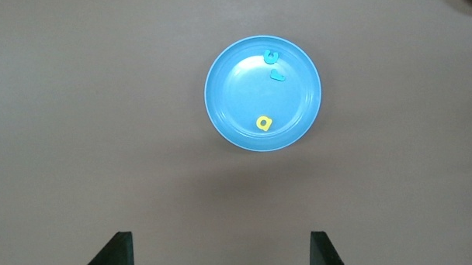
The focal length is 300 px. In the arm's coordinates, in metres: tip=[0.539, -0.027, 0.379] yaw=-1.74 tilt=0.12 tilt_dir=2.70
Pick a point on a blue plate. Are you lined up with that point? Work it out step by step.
Blue plate: pixel (262, 86)
Going straight down, the gripper lands at: (242, 115)
Offset right in the image ≈ 0.036 m
Offset up in the image ≈ 0.051 m
Image right, in the arm's axes = (cos(yaw), sin(yaw)) = (cos(-1.74), sin(-1.74)) = (-0.168, -0.986)
Image up, in the arm's axes = (-sin(yaw), cos(yaw)) = (0.986, -0.168)
Move = offset right · image right + offset up · image up = 0.036 · (-0.168, -0.986) + 0.051 · (0.986, -0.168) = (0.044, -0.044) m
New position = tip + move = (0.539, -0.027) + (0.044, -0.044) = (0.583, -0.071) m
Length of the move = √(0.044² + (-0.044)²) = 0.062 m
Lined up (within 0.02 m)? 0.062 ≥ 0.02, so no
